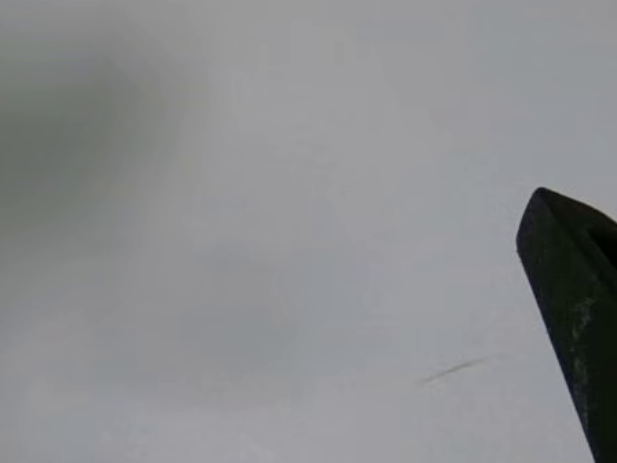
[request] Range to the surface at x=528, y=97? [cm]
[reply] The surface at x=528, y=97 sits about 28.6 centimetres away.
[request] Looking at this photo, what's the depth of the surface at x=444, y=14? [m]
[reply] Close to 0.277 metres.
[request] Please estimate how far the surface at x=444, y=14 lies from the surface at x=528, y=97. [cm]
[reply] Close to 3.5 centimetres.
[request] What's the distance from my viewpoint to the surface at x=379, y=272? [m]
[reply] I'd estimate 0.270 metres.
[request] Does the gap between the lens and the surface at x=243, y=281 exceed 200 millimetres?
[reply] Yes
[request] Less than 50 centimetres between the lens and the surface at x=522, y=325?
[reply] Yes
